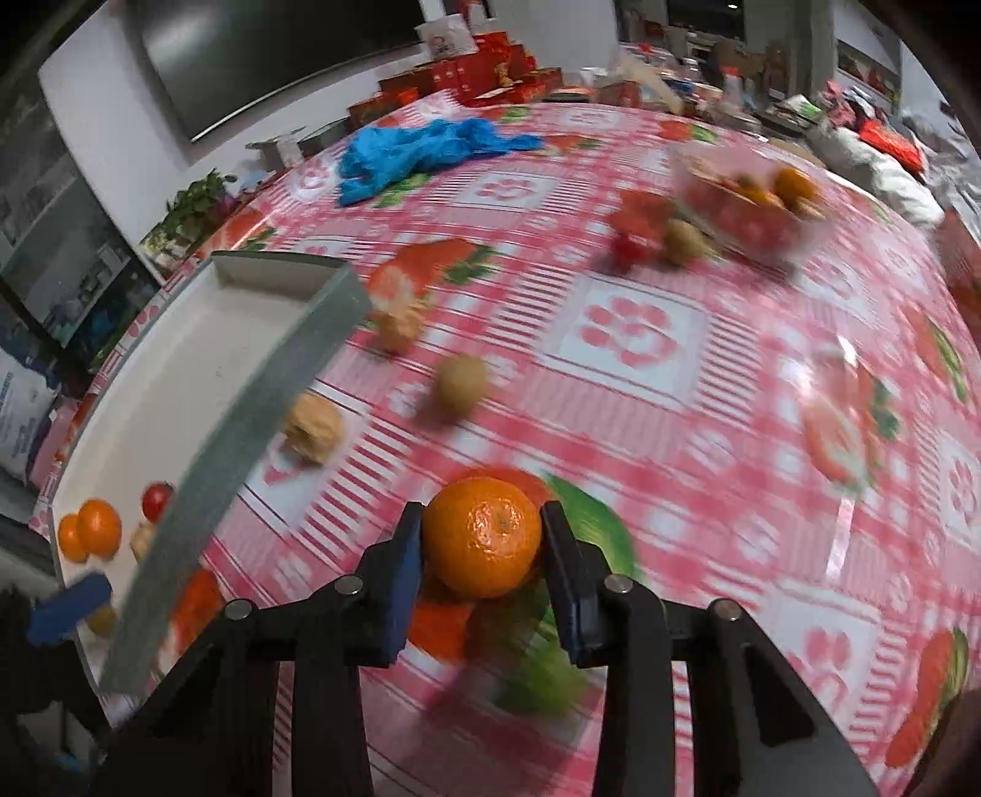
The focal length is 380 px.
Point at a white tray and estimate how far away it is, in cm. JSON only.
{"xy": [184, 368], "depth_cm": 22.5}
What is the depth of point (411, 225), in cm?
25.5
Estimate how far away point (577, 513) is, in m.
0.128
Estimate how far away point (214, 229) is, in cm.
116.5
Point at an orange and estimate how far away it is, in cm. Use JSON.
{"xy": [482, 537], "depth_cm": 10.0}
